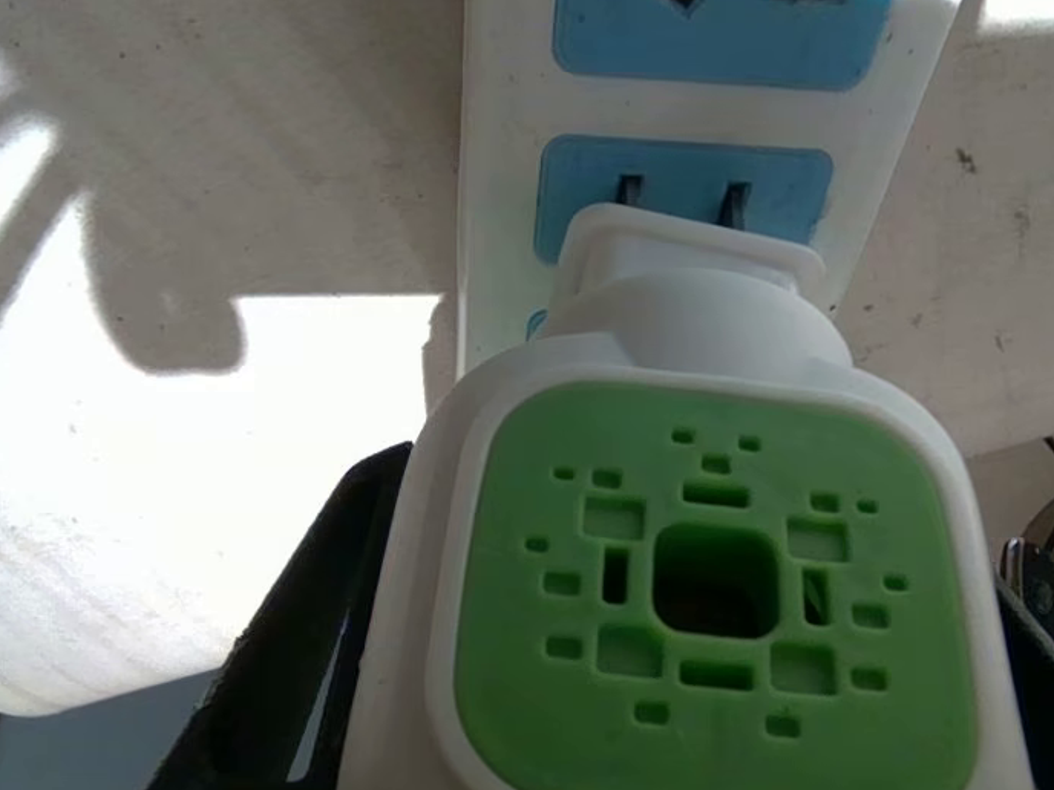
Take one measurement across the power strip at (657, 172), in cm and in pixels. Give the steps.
Actual size ≈ 6.1 cm
Edges: (458, 172), (892, 172)
Size in pixels = 892 − 458 = 434 px
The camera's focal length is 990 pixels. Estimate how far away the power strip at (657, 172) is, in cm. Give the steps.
Distance from the camera = focal length × actual size ÷ size in pixels = 990 × 6.1 ÷ 434 = 13.9 cm
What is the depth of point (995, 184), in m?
0.176
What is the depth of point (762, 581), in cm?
8.4
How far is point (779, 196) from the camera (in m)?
0.138
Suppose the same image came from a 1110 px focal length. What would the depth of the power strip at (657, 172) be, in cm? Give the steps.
Distance from the camera = focal length × actual size ÷ size in pixels = 1110 × 6.1 ÷ 434 = 15.6 cm
